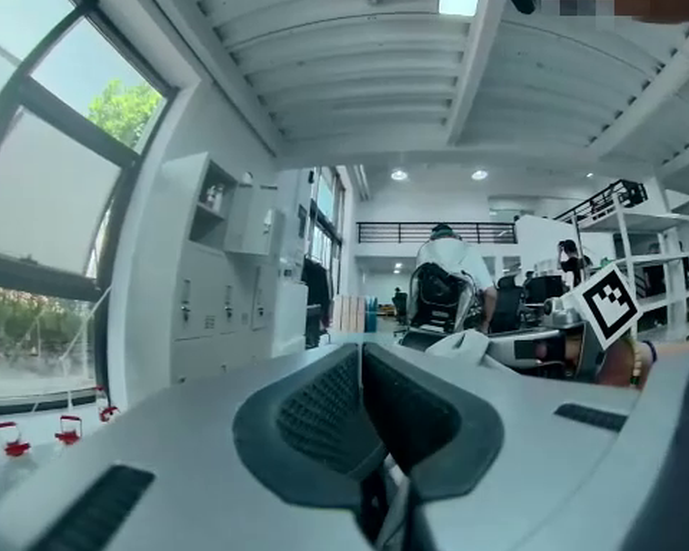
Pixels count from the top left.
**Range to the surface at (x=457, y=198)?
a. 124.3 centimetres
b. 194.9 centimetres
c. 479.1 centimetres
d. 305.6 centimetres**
c.

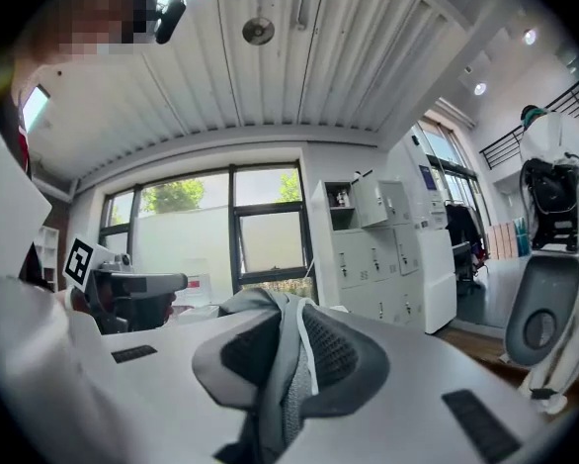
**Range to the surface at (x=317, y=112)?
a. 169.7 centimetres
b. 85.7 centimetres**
a.

